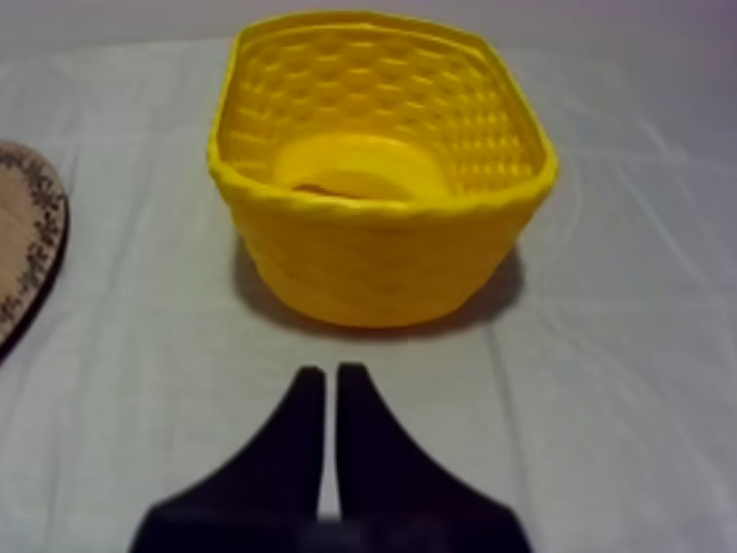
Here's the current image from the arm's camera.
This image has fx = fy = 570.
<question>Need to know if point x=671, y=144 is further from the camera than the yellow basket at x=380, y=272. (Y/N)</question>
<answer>Y.</answer>
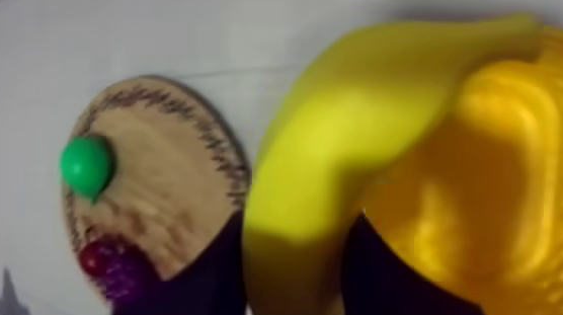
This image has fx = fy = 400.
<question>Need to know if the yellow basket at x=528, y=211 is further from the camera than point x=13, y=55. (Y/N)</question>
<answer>N.</answer>
